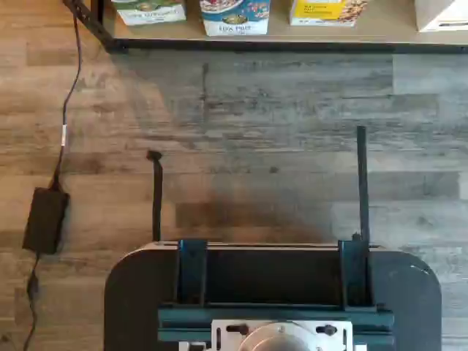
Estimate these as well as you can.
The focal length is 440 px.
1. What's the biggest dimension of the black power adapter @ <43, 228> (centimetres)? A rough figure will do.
15 cm
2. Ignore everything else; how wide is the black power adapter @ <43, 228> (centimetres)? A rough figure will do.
7 cm
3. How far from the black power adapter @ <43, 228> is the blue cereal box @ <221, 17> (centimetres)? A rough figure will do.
59 cm
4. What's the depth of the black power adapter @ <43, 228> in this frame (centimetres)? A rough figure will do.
98 cm
